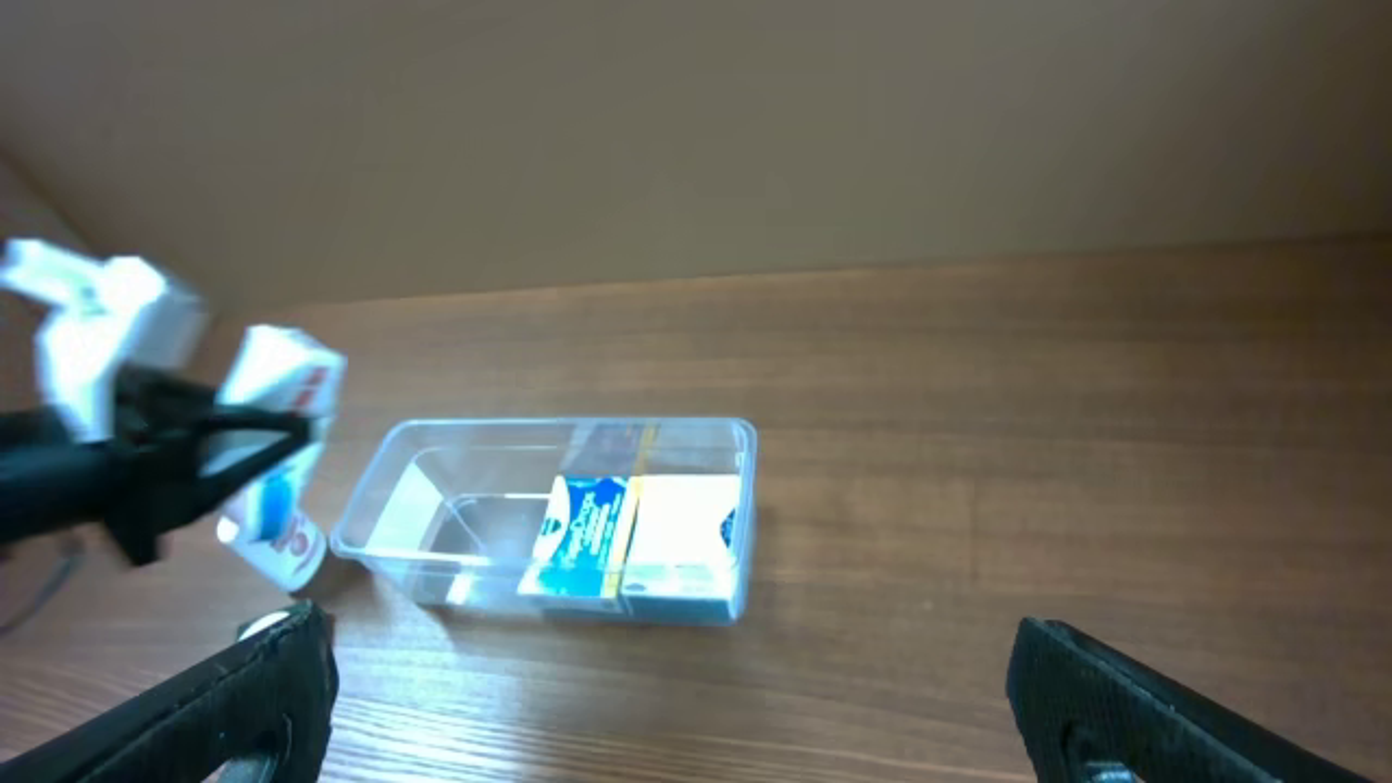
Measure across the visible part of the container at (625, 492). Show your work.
Actual size ~ 31.6 cm
Edges: (342, 520), (755, 520)
Size in pixels = 755 - 342 = 413 px
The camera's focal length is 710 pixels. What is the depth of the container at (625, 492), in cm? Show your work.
Distance = focal length * actual size / size in pixels = 710 * 31.6 / 413 = 54.3 cm
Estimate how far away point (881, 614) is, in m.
0.506
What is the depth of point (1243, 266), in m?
0.671
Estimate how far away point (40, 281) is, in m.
0.308
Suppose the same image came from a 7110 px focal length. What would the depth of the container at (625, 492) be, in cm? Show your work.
Distance = focal length * actual size / size in pixels = 7110 * 31.6 / 413 = 544.0 cm
